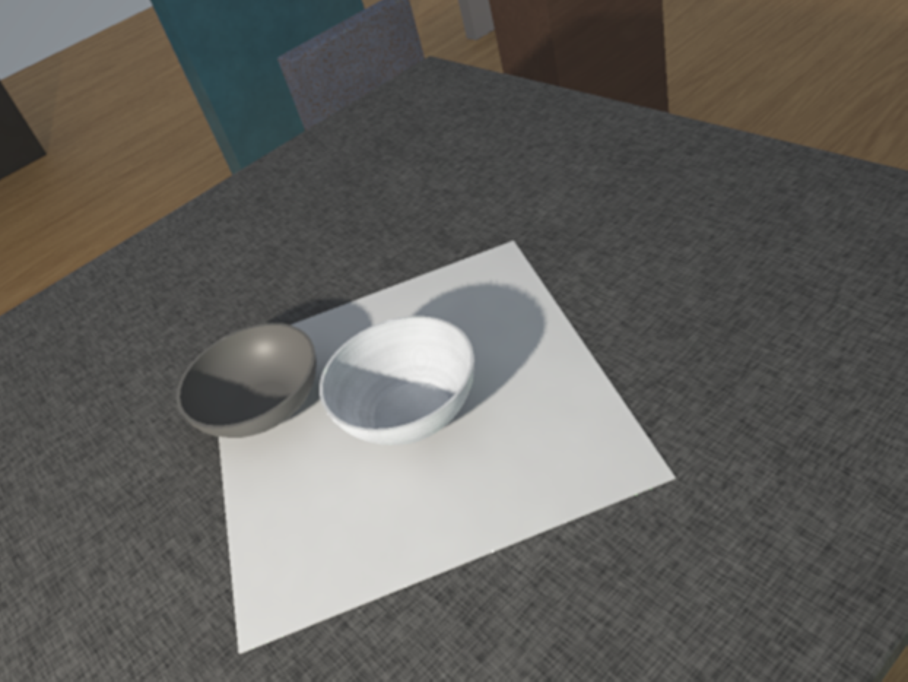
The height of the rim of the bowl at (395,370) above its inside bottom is 4.6 cm.
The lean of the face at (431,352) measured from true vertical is 35°.
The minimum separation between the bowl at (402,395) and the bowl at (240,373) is 2.1 cm.
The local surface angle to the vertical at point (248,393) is 89°.
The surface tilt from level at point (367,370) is 55°.
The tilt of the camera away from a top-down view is 49°.
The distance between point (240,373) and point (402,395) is 16.1 cm.
